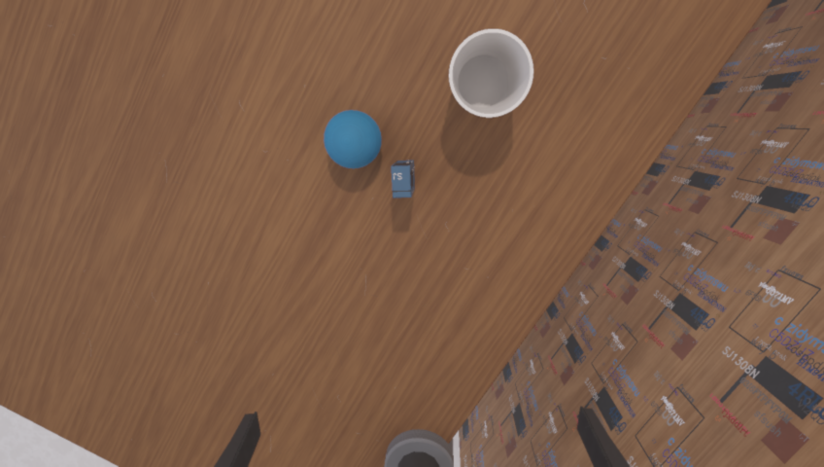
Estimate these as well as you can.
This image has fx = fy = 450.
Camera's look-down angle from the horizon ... 75 degrees
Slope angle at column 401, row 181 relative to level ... 0 degrees
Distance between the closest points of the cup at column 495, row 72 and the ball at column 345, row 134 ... 8.6 cm
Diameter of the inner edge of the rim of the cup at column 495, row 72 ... 6.8 cm
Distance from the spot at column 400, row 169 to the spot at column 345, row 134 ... 6.5 cm
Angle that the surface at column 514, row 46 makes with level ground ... 85 degrees
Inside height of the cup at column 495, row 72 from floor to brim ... 8.3 cm
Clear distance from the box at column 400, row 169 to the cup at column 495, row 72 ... 7.5 cm
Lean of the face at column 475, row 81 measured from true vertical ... 90 degrees
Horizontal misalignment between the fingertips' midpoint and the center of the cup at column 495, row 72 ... 14.7 cm
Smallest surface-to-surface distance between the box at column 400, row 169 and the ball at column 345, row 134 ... 2.0 cm
